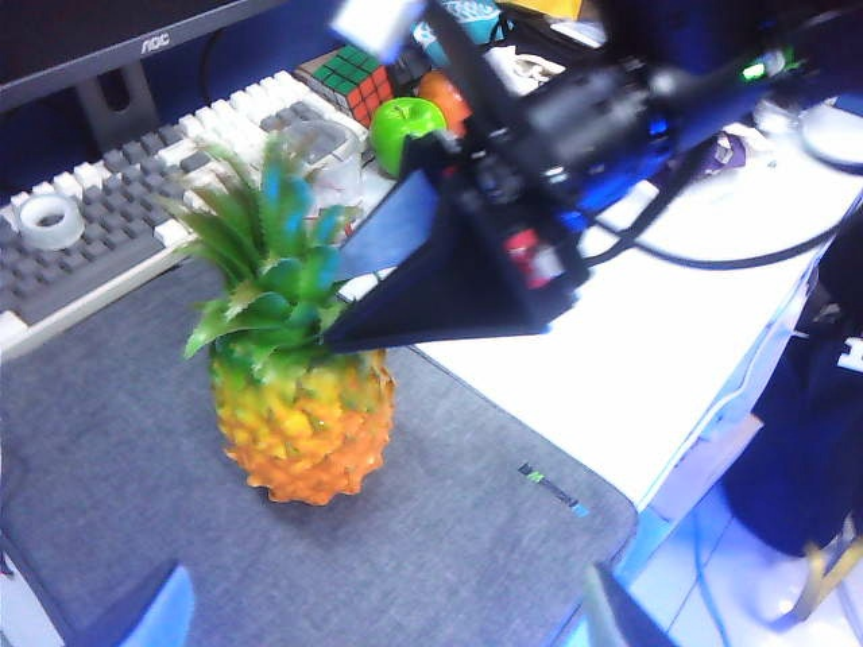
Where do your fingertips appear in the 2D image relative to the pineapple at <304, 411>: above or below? below
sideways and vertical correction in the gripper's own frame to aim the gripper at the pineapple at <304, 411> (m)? 0.062 m left / 0.106 m down
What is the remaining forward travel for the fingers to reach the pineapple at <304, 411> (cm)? about 18.1 cm
